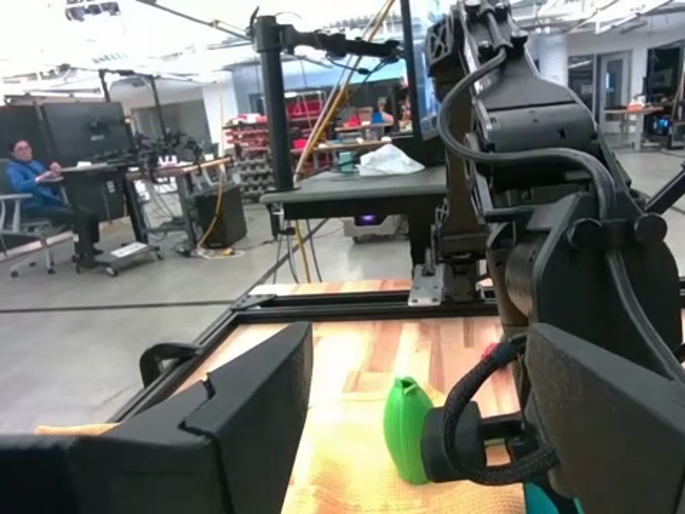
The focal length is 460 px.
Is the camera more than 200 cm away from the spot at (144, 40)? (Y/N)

Y

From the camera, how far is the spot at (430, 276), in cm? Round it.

approx. 79 cm

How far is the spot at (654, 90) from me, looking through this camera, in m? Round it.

approx. 4.52 m

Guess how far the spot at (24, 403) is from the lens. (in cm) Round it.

approx. 245 cm

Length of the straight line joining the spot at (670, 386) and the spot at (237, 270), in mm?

approx. 4243 mm

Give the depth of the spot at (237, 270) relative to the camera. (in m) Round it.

approx. 4.20 m

